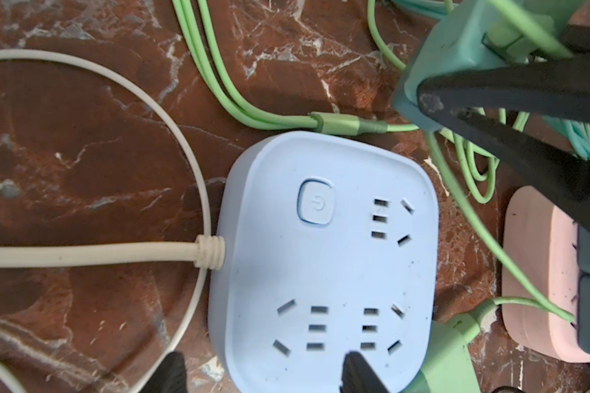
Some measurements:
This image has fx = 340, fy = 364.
**For alignment with the blue socket, how should the TCP move across and up or down in its own frame?**
Right: 2.4 cm / up: 0.0 cm

**How far should the end effector advance along its axis to be level with the blue socket?**
About 4.3 cm

